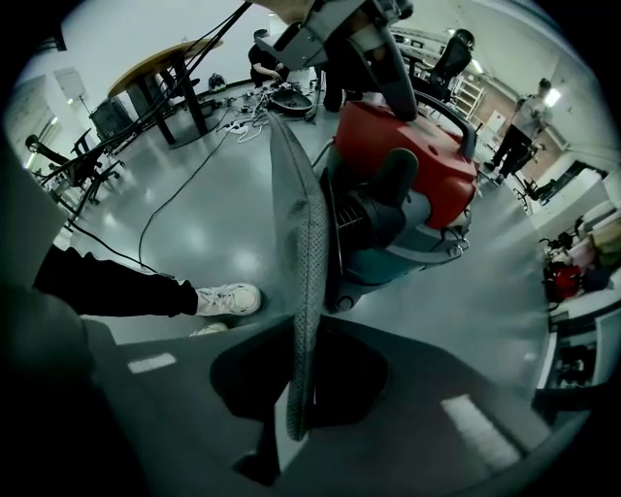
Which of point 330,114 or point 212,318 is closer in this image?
point 212,318

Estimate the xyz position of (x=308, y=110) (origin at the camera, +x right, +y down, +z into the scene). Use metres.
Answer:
(-0.016, -1.113, 0.968)

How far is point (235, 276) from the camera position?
1.697 feet

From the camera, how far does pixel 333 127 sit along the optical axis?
0.931 metres

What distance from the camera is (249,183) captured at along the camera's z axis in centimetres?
67.8

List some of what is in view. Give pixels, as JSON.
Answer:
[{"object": "vacuum", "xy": [413, 147]}, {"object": "table", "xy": [155, 67]}]

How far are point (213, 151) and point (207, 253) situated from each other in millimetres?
750

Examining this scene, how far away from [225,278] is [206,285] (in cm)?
9.2

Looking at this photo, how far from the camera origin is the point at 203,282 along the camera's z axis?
19.60 inches

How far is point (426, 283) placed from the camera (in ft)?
1.732

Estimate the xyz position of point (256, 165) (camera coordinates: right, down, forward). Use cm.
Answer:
(-29.7, -43.5, 73.1)

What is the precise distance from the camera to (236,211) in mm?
617

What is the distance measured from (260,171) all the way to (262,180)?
72 millimetres

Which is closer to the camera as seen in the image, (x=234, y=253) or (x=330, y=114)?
(x=234, y=253)

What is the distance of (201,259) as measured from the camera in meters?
0.529

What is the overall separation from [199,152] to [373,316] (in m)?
1.417

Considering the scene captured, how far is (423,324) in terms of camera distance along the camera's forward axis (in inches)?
18.42
